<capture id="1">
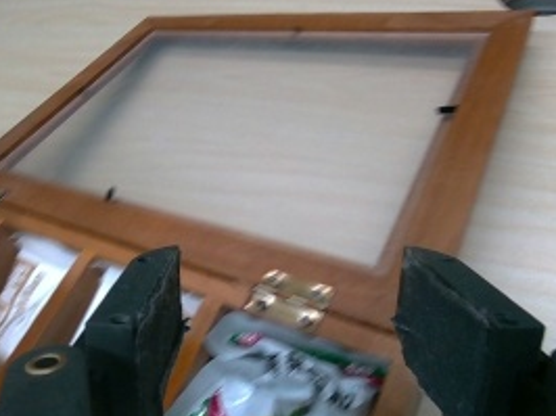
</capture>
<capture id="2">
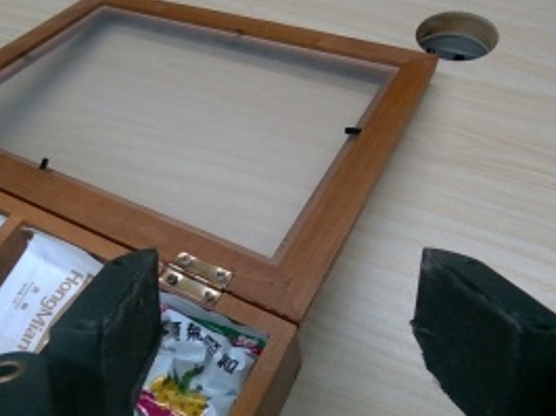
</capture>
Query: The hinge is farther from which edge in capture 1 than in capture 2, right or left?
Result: left
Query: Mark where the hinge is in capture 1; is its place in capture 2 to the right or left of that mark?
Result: left
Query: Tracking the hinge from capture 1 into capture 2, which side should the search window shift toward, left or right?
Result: left
